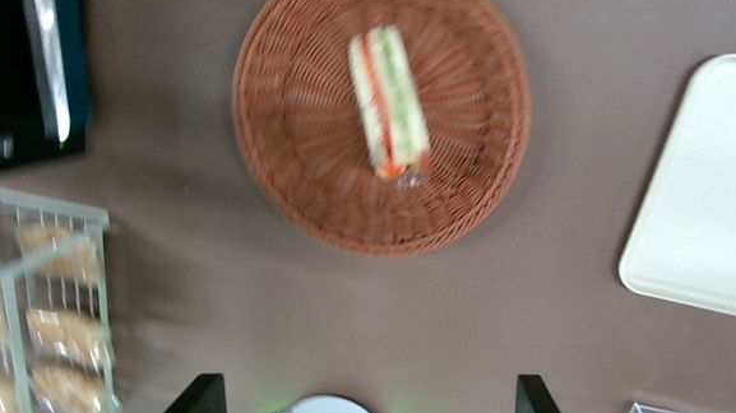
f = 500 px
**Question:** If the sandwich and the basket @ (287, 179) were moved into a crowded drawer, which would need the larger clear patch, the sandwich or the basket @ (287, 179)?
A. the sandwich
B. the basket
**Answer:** B. the basket

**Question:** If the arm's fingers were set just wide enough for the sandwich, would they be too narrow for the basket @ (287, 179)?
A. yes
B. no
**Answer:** A. yes

